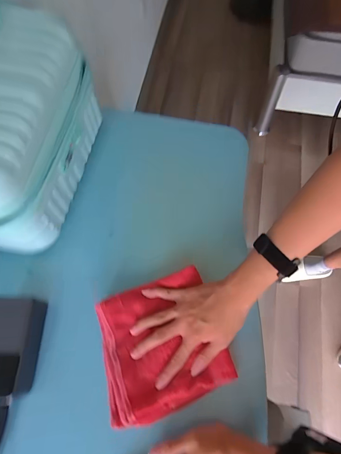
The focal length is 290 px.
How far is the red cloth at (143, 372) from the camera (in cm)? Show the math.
Endpoints: (110, 421), (237, 372)
Physical size ≈ 19.6 cm
Size in the image = √((237 − 110)² + (421 − 372)²) = 136 px
Depth = focal length × physical size ÷ size in the image = 290 × 19.6 ÷ 136 = 41.8 cm
